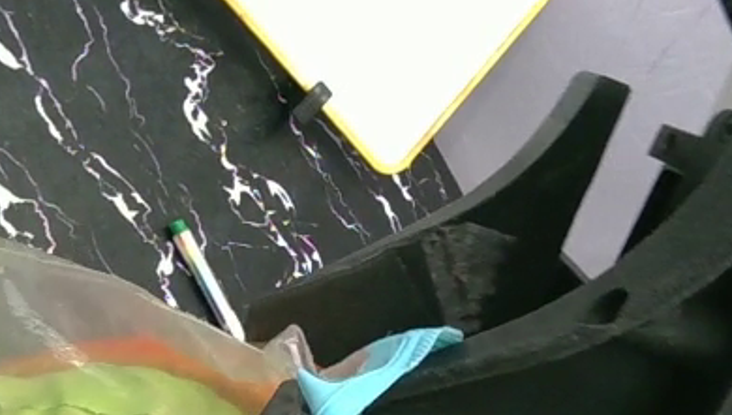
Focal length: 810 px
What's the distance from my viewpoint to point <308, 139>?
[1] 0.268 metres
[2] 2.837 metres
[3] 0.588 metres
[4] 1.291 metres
3

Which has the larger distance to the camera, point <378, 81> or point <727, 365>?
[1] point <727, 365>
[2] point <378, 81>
2

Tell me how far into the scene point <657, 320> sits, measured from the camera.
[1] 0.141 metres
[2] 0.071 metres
1

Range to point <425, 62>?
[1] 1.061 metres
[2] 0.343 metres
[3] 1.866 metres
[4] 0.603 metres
4

